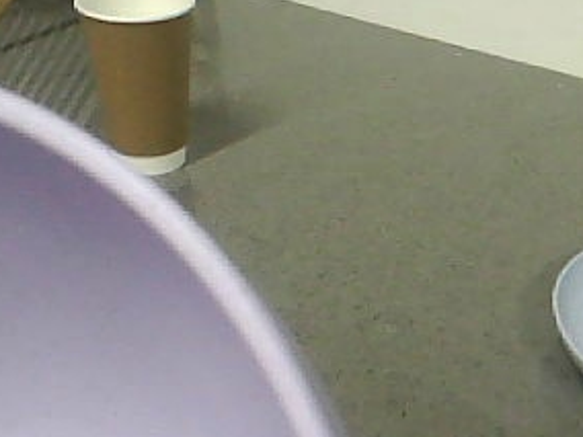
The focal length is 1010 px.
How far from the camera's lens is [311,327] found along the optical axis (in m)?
0.641

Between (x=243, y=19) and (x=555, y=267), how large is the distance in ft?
1.873

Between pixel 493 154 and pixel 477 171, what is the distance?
0.112ft

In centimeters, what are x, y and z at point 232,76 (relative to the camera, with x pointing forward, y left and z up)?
(99.7, 5.5, 13.5)

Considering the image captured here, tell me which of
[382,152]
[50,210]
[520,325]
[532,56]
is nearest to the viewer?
[50,210]

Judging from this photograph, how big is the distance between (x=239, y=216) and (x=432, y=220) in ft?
0.470

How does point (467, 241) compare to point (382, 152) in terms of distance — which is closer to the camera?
point (467, 241)

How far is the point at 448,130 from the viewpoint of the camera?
88.9 centimetres

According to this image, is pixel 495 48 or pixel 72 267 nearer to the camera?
pixel 72 267

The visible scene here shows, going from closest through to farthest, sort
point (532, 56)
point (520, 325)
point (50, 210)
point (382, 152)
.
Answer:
point (50, 210)
point (520, 325)
point (382, 152)
point (532, 56)

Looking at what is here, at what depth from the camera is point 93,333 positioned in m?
0.147

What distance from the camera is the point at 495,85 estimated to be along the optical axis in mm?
980

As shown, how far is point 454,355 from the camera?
610mm

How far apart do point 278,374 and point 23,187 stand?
48 mm

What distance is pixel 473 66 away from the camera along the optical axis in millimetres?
1018

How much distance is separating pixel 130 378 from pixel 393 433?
0.423 m

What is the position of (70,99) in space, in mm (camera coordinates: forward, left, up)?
(953, 197, 106)

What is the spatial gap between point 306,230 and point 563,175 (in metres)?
0.223

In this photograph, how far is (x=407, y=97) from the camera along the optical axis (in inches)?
37.48

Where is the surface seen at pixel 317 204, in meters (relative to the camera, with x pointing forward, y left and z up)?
(0.781, -0.020, 0.011)

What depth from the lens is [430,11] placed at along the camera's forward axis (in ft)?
3.759

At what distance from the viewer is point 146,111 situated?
2.607 feet

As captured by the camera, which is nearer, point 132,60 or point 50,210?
point 50,210
